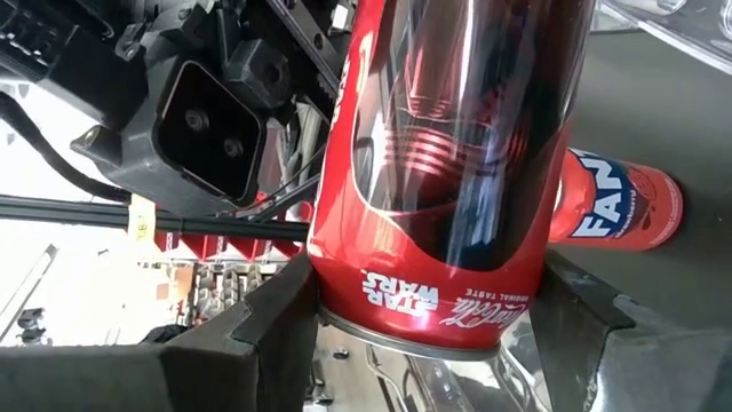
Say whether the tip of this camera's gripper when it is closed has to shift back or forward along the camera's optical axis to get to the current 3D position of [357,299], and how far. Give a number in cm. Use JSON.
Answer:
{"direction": "back", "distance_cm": 1.9}

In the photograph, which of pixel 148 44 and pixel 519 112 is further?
pixel 148 44

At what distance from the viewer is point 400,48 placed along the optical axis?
0.09m

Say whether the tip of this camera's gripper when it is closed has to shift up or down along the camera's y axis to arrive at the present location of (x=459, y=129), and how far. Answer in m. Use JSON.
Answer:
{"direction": "up", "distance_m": 0.036}

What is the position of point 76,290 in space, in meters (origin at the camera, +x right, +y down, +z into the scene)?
(-2.610, 0.709, 3.241)

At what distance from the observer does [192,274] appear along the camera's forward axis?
3672 millimetres

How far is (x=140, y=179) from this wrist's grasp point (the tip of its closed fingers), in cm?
10.5

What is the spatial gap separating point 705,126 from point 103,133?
0.35 m

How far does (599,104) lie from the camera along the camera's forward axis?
331mm

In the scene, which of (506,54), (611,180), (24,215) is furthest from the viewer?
(24,215)

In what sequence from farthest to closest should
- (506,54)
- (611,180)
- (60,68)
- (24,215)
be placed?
(24,215) > (611,180) > (60,68) > (506,54)

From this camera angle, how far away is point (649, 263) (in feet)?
0.92

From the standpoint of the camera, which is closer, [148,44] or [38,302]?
[148,44]

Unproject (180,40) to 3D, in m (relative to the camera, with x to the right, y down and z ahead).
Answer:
(-0.072, -0.063, 0.138)

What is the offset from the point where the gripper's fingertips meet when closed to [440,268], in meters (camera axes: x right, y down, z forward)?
(0.005, -0.005, -0.025)

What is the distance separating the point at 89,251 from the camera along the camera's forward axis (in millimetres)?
3358

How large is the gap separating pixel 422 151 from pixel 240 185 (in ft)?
0.32

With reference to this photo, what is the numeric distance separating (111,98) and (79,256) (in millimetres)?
4104

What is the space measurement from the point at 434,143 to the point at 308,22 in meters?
0.10

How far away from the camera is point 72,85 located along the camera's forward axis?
0.408ft

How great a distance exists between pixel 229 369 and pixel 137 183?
4.64 inches

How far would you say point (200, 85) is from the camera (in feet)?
0.47

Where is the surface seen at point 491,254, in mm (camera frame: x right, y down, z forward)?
(27, 10, 84)

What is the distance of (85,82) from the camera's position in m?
0.13

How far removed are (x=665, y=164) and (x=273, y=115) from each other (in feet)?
0.95

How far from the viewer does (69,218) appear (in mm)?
633

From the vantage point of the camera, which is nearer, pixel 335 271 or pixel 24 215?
pixel 335 271
